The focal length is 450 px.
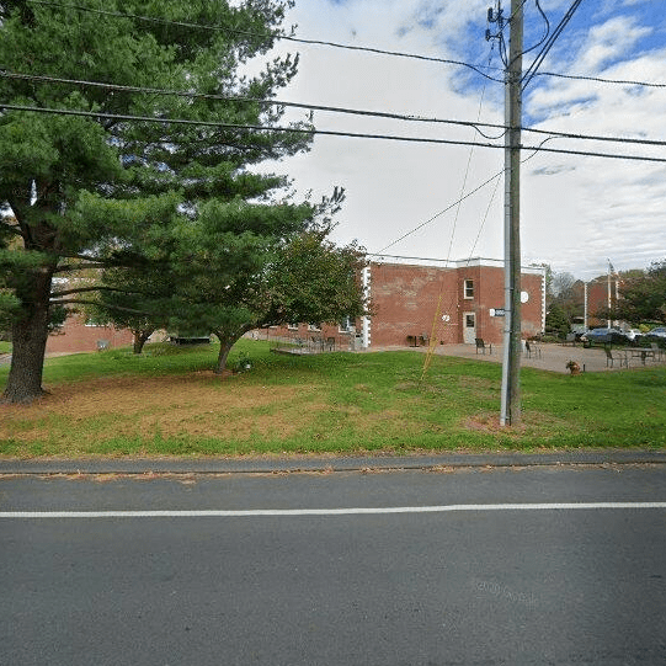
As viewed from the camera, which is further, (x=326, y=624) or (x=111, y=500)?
(x=111, y=500)

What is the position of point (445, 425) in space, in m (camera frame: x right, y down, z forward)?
(1.96, 1.61, 8.09)

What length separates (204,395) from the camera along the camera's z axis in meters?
10.5

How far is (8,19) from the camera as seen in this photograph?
730cm

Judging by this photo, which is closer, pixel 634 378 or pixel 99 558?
pixel 99 558

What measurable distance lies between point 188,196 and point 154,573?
7.50 m

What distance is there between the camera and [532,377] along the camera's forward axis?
1486 centimetres

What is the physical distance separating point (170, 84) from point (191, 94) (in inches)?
36.9

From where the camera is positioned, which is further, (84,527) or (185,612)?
(84,527)

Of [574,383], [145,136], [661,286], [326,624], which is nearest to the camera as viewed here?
[326,624]

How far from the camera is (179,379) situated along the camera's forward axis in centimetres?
1321

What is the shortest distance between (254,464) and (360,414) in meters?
3.14

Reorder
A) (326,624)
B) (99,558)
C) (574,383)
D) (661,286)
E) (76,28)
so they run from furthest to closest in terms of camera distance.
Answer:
(661,286), (574,383), (76,28), (99,558), (326,624)

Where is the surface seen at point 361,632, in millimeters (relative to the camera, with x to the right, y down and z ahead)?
(165, 1798, 2789)

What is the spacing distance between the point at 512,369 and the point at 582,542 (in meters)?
4.42

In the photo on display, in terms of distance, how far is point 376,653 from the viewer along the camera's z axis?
262cm

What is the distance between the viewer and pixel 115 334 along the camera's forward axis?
1401 inches

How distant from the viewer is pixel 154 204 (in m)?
7.37

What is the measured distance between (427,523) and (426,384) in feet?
27.5

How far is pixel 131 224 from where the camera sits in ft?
24.0

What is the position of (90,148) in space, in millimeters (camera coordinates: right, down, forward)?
(-4044, -3080, 7157)

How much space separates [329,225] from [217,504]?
1122 centimetres

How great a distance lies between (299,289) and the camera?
45.4ft
